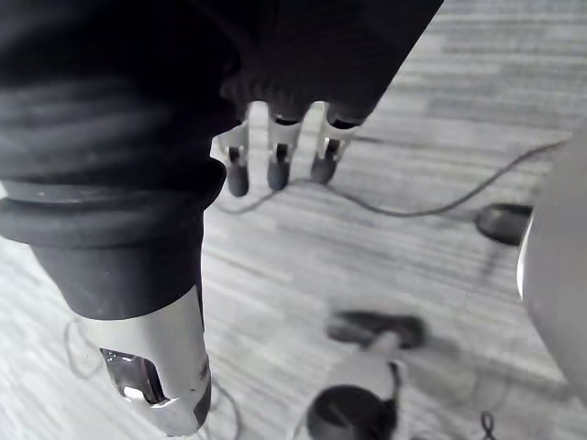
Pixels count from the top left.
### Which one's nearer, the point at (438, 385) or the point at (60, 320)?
point at (438, 385)

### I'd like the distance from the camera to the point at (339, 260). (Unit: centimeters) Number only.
64.6

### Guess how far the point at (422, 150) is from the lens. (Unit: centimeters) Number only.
55.4

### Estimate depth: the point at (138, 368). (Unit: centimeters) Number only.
6.3

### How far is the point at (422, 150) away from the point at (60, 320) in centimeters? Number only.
156.9

